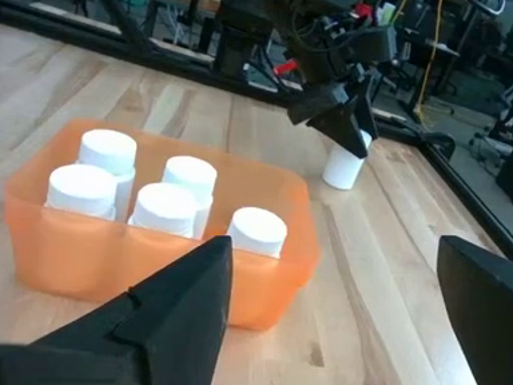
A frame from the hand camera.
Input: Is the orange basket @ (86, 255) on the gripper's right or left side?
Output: left
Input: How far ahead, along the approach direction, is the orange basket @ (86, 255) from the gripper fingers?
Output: approximately 0.118 metres
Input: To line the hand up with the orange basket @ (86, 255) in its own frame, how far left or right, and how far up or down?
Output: left: 0.133 metres, then down: 0.067 metres
